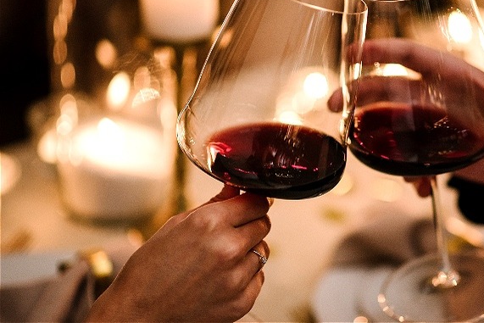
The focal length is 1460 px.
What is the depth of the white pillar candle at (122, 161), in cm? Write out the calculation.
Endpoints: (56, 166), (174, 166)
Physical span ≈ 9.4 cm
Span in pixels = 174 − 56 = 118 px
Depth = focal length × physical span / span in pixels = 1460 × 9.4 / 118 = 116.3 cm
